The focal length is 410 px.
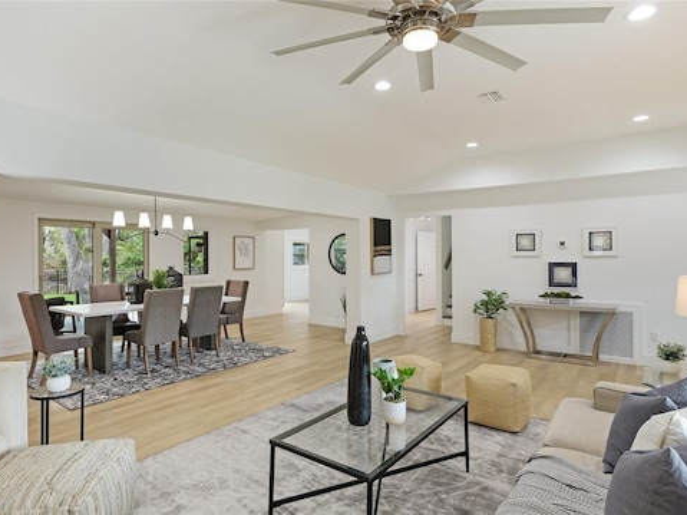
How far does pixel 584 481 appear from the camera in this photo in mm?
1717

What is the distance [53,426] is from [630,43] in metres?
5.06

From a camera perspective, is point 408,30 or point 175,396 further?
point 175,396

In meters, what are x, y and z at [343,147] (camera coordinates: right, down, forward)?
(-0.01, -1.28, 4.80)

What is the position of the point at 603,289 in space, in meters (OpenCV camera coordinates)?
(3.44, 0.42, 5.65)

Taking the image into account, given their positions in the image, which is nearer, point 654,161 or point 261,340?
point 654,161

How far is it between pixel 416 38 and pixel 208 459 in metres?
2.76

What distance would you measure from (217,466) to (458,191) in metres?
5.13

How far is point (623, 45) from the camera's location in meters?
2.81

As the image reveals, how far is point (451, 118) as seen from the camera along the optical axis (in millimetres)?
4176

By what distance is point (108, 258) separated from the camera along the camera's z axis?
23.3 ft

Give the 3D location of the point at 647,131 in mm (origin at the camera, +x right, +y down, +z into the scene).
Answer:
(3336, -1390, 4692)

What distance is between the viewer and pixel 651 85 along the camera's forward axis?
11.4 feet

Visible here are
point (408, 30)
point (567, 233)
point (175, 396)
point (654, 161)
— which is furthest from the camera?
point (567, 233)

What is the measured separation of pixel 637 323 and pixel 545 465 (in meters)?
4.57

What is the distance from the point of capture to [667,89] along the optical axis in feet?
11.7

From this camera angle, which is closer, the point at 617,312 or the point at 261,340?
the point at 617,312

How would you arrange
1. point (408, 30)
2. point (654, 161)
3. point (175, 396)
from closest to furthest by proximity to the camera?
point (408, 30) < point (175, 396) < point (654, 161)

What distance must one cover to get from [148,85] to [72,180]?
1.00 meters

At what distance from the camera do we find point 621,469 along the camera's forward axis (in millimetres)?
1237

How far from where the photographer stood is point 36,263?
20.0 ft

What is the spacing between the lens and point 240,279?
30.1ft

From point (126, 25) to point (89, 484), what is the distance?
7.81 ft
